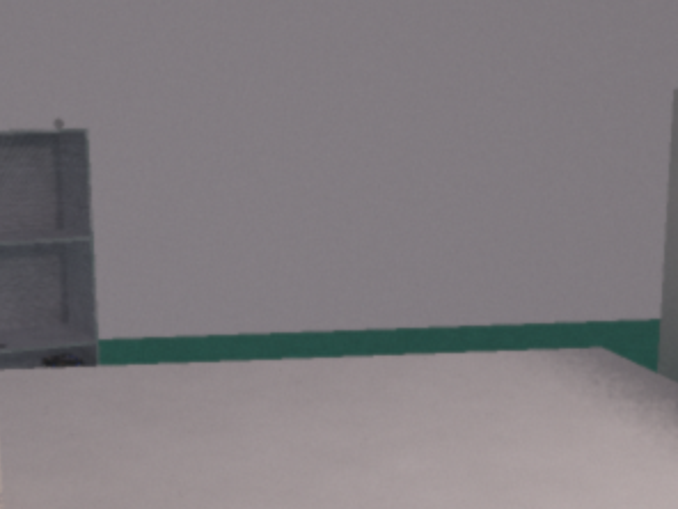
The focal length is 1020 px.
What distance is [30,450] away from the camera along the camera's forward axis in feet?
2.617

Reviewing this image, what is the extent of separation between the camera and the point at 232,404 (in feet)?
3.107

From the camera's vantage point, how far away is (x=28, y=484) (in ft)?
2.344

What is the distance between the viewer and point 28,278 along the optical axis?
250.8 centimetres

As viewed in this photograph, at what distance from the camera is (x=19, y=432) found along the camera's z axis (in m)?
0.850
